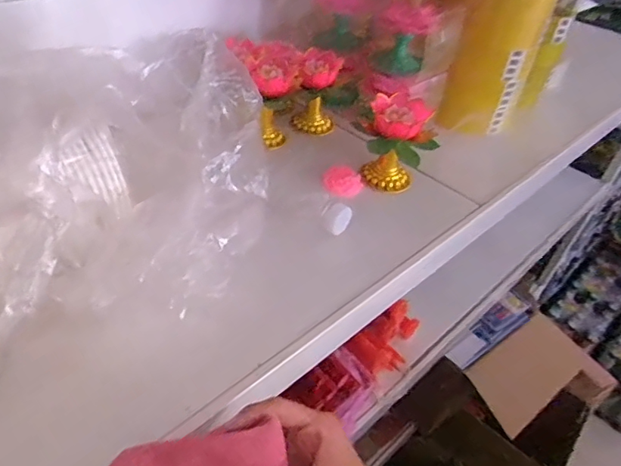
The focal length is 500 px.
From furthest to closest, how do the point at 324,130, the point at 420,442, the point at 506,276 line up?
the point at 506,276
the point at 420,442
the point at 324,130

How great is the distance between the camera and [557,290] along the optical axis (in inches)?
65.15

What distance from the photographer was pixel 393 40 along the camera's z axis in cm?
65.9

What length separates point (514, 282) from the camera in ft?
5.244

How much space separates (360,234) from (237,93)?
8.16 inches

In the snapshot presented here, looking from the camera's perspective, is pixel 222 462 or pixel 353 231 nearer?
pixel 222 462

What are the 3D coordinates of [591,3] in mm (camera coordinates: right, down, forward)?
(723, -593, 1288)

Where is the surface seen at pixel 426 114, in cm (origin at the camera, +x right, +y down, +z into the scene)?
(13.5, -14.0, 58.6)

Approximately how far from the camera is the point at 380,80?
0.691 metres

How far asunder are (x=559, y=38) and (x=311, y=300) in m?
0.541

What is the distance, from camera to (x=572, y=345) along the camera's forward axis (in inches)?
58.64

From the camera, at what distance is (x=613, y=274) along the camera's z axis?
1.745m

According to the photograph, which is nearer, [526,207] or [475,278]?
[526,207]

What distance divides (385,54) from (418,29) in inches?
2.35

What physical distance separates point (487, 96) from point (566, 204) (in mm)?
679

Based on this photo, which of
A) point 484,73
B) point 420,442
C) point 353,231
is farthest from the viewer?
point 420,442

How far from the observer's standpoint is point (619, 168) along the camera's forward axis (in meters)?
1.361

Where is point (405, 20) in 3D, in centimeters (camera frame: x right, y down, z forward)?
(12.2, -27.6, 63.4)

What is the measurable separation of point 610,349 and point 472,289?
0.429 metres

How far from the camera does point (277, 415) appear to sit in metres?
0.324

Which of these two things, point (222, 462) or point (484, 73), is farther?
point (484, 73)

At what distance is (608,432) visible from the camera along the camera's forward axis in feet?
5.266

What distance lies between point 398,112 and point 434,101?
184 millimetres
